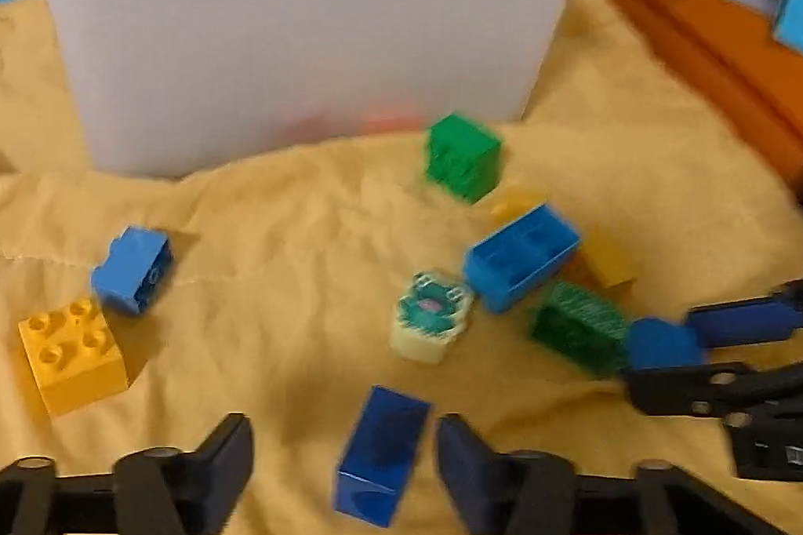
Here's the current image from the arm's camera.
[request] Cropping away the half of the image without the yellow four-stud brick at x=72, y=354, which half would be kept, left or right?
[reply] left
[request] If this photo were mirrored by mistake, on which side of the dark blue block at x=383, y=463 would the light blue block at x=132, y=267 appear, left or right?
[reply] right
[request] When pixel columns are numbered from the left, which object has the smaller column index, the dark blue block at x=383, y=463 or the yellow four-stud brick at x=72, y=354?
[reply] the yellow four-stud brick
